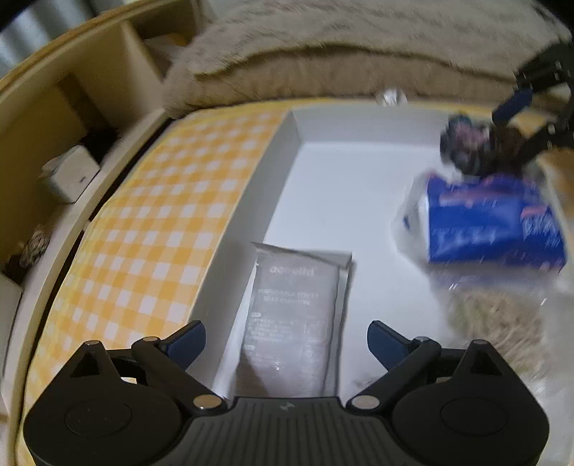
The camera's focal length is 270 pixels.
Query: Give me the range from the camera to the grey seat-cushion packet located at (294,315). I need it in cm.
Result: approx. 18.1 cm
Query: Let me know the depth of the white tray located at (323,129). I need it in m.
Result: approx. 0.291 m
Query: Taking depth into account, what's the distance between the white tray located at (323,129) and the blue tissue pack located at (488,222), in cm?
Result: approx. 22.1 cm
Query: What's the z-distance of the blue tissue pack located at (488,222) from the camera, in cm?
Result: approx. 13.8 cm
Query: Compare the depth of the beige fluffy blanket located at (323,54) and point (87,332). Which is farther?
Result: the beige fluffy blanket located at (323,54)
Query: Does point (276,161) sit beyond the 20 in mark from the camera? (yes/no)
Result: no
